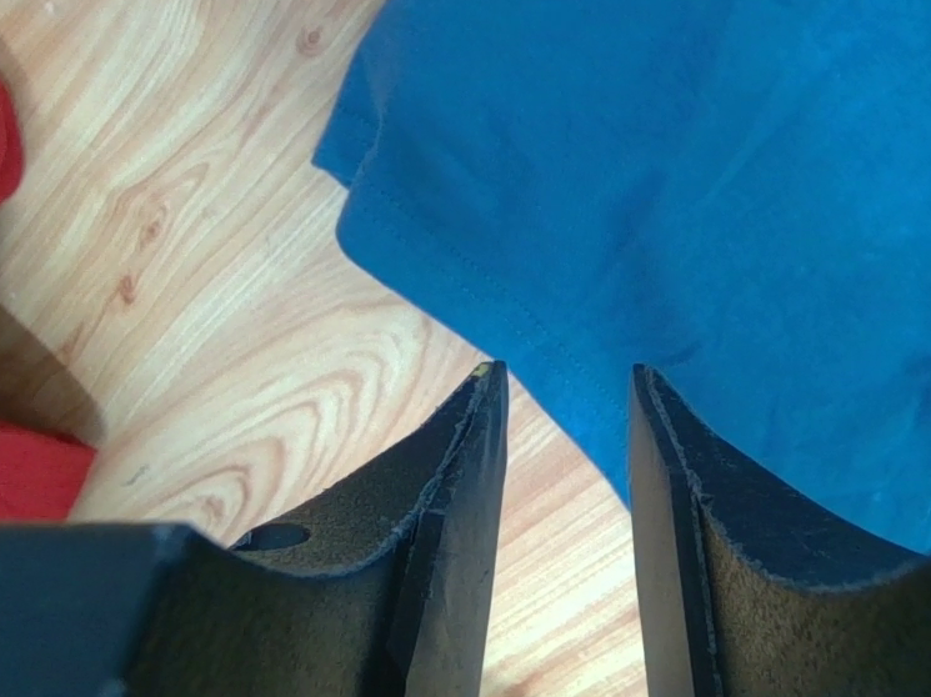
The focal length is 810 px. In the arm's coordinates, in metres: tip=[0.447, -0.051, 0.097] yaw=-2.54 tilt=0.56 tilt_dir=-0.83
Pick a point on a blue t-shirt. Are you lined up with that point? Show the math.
Blue t-shirt: at (846, 123)
Where the gripper would land: (596, 265)
Gap right in the picture ≈ 0.064 m
Gap up in the picture ≈ 0.041 m
Picture right, in the arm's axes = (cos(yaw), sin(yaw)) = (cos(-2.54), sin(-2.54)) = (-0.824, -0.566)
Picture up, in the arm's axes = (-sin(yaw), cos(yaw)) = (0.566, -0.824)
Move = gap right × picture right + gap up × picture up = 0.064 × (-0.824, -0.566) + 0.041 × (0.566, -0.824) = (-0.030, -0.070) m
New position = tip + move = (0.447, -0.051) + (-0.030, -0.070) = (0.417, -0.121) m
Distance to move = √((-0.030)² + (-0.070)²) = 0.076 m
Lined up (within 0.02 m)? 0.076 ≥ 0.02, so no
